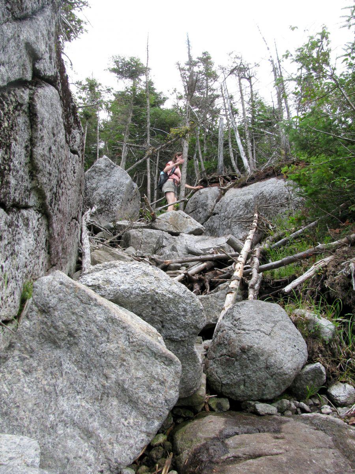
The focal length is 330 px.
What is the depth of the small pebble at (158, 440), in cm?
282.0
